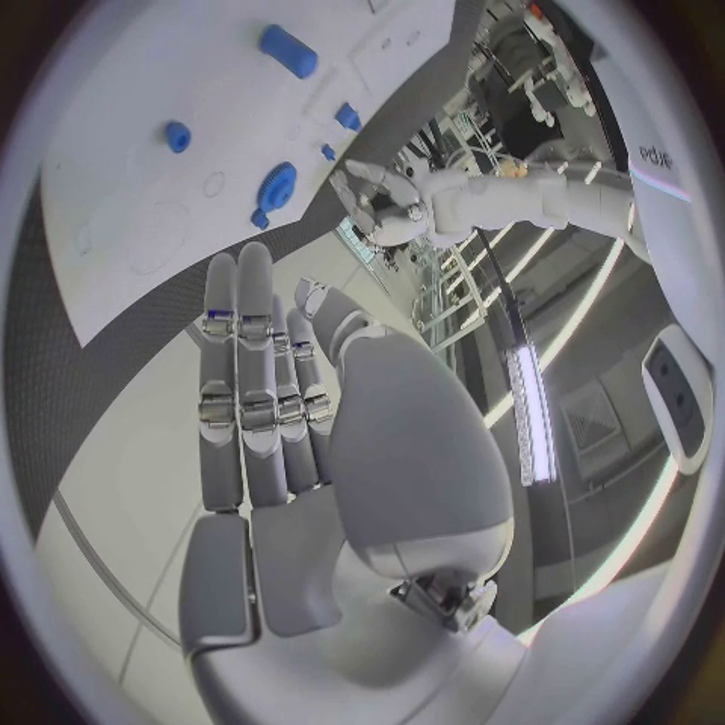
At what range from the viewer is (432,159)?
61.0cm

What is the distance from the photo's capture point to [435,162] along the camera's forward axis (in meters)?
0.610

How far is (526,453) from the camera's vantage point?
1.595 ft

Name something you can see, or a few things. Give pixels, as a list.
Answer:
- cylinder (287, 49)
